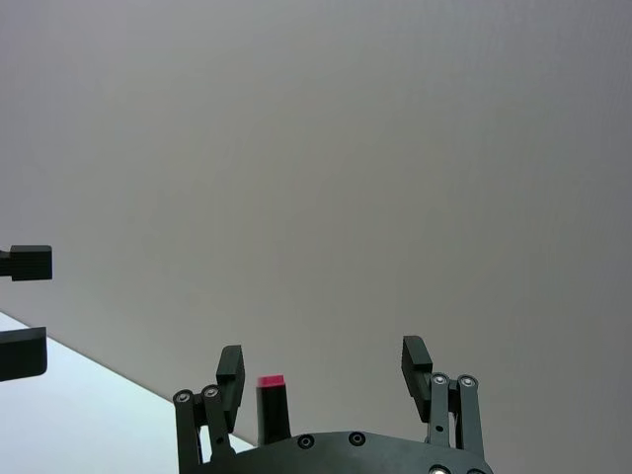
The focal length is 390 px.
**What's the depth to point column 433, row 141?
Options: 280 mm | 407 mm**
280 mm

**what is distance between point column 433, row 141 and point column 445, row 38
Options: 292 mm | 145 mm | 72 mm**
72 mm

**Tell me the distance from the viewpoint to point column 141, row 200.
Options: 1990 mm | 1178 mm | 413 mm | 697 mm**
413 mm

